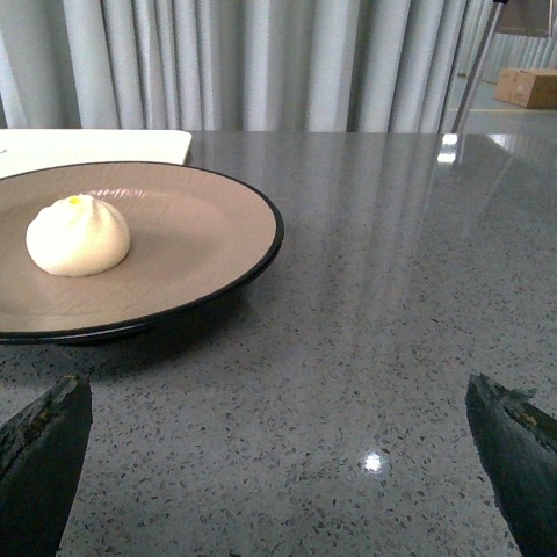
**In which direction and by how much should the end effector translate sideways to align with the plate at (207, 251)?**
It comes to 2.3 centimeters left.

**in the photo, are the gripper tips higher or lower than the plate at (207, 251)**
The gripper tips are lower in the photo.

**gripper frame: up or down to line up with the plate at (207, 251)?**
Shift down.

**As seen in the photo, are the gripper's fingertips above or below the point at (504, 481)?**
In the photo, the gripper's fingertips are above the point at (504, 481).

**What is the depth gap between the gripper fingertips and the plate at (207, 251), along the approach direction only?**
18.1 centimeters along the approach axis.

